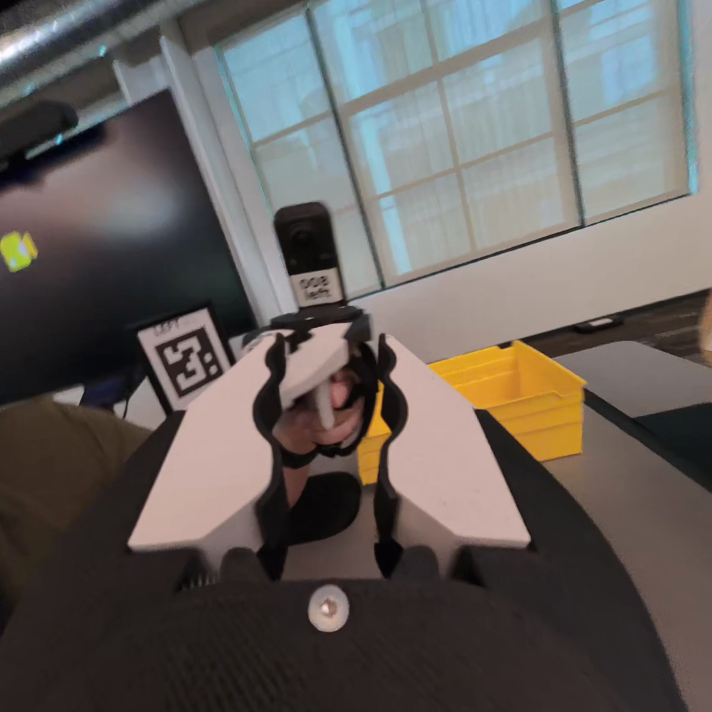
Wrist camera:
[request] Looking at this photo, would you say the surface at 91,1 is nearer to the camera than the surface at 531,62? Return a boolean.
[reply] True
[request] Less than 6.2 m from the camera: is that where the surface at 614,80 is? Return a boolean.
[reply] True
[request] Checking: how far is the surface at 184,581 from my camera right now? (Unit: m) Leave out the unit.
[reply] 0.06
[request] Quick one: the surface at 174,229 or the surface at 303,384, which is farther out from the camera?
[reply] surface at 174,229
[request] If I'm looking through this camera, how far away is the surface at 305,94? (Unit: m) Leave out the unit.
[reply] 2.66
